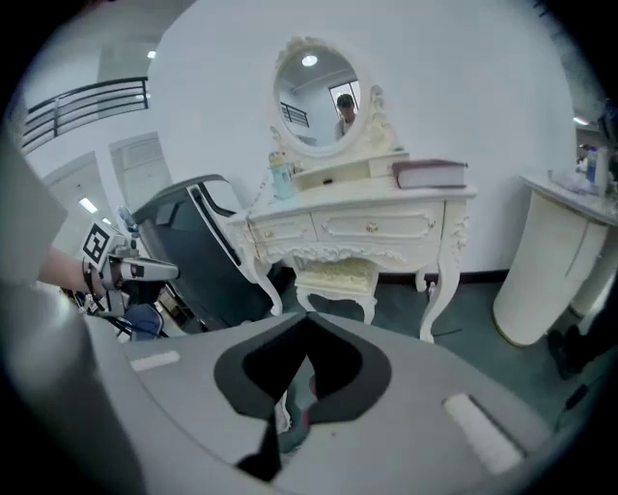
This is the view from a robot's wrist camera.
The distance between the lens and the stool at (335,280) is 0.61 m.
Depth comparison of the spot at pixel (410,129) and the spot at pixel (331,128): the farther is the spot at pixel (331,128).
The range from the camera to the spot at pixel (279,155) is 0.54 m.
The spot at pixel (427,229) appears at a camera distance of 0.30 m.
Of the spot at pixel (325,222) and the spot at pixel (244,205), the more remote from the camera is the spot at pixel (244,205).
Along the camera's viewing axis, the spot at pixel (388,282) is 0.90 m out.
